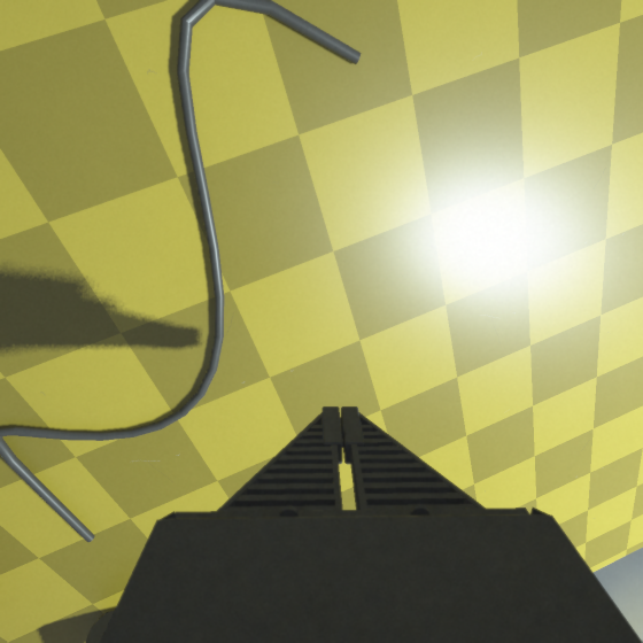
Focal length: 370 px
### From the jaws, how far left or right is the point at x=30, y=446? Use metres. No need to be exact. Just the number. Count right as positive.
-0.16

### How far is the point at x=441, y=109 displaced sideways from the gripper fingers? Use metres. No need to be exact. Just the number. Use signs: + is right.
+0.05

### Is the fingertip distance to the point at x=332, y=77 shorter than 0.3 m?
yes

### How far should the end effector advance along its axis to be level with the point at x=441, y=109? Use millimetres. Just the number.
70

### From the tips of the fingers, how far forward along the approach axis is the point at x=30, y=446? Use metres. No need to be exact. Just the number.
0.03

